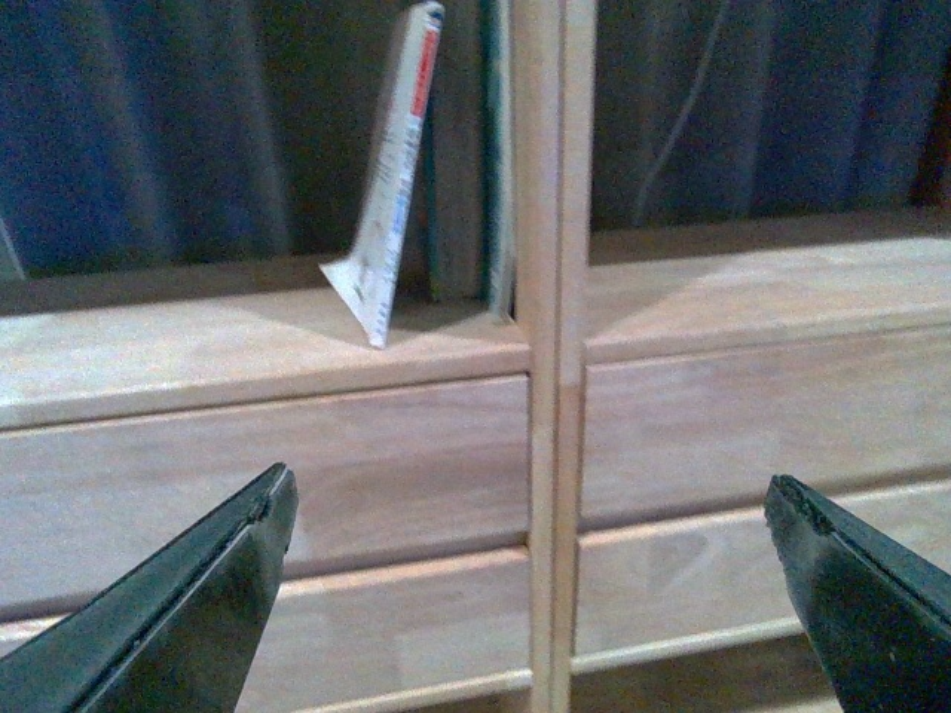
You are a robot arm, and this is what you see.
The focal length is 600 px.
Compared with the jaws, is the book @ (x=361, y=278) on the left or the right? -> left
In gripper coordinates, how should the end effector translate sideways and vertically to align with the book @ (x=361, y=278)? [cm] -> left 9, then down 9
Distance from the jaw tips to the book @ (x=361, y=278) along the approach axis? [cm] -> 32
